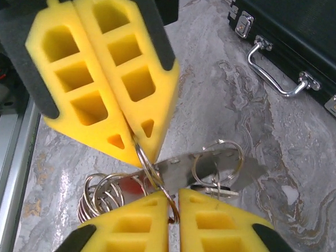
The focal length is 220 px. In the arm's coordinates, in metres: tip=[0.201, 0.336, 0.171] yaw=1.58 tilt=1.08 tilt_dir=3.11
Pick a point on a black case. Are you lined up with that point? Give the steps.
Black case: pixel (307, 31)
Going straight down, the gripper lands at: (161, 246)
Error right in the picture ~ 0.208 m
Error up in the picture ~ 0.266 m
Picture right, in the arm's axes = (cos(yaw), sin(yaw)) = (cos(1.58), sin(1.58)) = (-0.009, 1.000)
Picture up, in the arm's axes = (-sin(yaw), cos(yaw)) = (-1.000, -0.009)
Move = error right * picture right + error up * picture up = 0.208 * (-0.009, 1.000) + 0.266 * (-1.000, -0.009) = (-0.268, 0.206) m
Goal = tip + move = (0.201, 0.336) + (-0.268, 0.206) = (-0.067, 0.542) m
Length of the move = sqrt((-0.268)**2 + 0.206**2) = 0.338 m
Lined up (within 0.02 m)? 0.338 >= 0.02, so no
